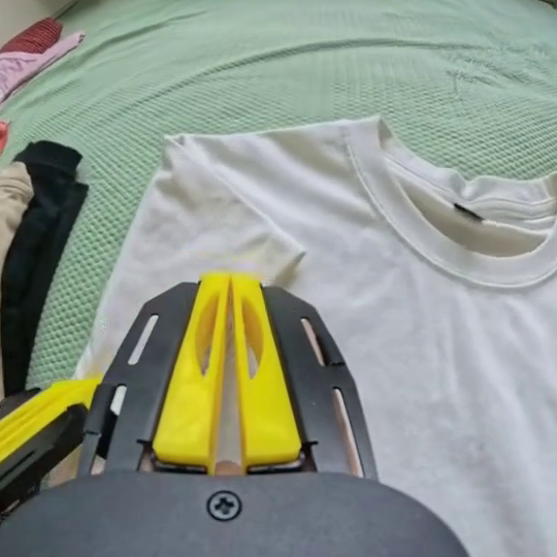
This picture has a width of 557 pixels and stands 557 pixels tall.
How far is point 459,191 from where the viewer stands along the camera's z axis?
0.546 ft

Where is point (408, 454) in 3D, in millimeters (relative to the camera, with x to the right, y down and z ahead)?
(70, 88, 125)

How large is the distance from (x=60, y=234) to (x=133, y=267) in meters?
0.085

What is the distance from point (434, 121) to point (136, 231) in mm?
242

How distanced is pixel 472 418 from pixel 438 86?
265 mm

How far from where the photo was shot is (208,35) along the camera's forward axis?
30.0cm

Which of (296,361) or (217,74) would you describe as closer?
(296,361)

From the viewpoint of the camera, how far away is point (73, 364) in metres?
0.157

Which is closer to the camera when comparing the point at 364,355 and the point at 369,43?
the point at 364,355

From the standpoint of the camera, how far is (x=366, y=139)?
0.172 meters

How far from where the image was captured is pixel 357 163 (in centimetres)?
17.3

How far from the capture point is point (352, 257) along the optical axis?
0.533 ft

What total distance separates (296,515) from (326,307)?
118 mm

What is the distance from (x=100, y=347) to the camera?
0.510ft

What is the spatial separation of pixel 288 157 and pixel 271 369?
0.153 m

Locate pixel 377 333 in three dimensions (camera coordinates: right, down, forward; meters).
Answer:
(0.053, 0.029, 0.148)

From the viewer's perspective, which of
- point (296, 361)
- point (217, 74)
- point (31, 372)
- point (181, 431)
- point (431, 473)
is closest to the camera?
point (181, 431)

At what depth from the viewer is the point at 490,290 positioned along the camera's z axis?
5.72 inches

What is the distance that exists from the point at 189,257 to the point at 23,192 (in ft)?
0.469

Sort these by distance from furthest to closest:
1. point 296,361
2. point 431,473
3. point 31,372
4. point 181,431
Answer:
1. point 31,372
2. point 431,473
3. point 296,361
4. point 181,431

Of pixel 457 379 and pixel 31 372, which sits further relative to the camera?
pixel 31 372

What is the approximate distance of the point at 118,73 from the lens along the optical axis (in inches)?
11.76

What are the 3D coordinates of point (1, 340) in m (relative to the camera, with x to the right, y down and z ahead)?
(-0.182, 0.041, 0.131)
